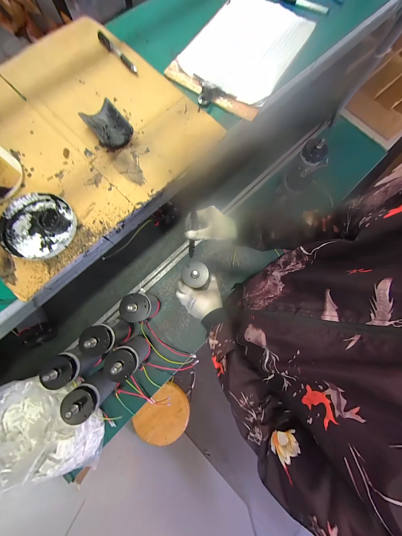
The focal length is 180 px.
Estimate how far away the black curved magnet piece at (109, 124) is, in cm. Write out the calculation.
Edge pixels: (79, 113), (130, 141)
True size across the line of sight ≈ 12.0 cm
Size in pixels = √((130 − 79)² + (141 − 113)²) = 58 px
Depth = focal length × true size / size in pixels = 180 × 12.0 / 58 = 37.2 cm
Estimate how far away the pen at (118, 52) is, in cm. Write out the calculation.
Edge pixels: (97, 32), (137, 74)
True size across the line of sight ≈ 14.5 cm
Size in pixels = √((137 − 97)² + (74 − 32)²) = 58 px
Depth = focal length × true size / size in pixels = 180 × 14.5 / 58 = 45.0 cm
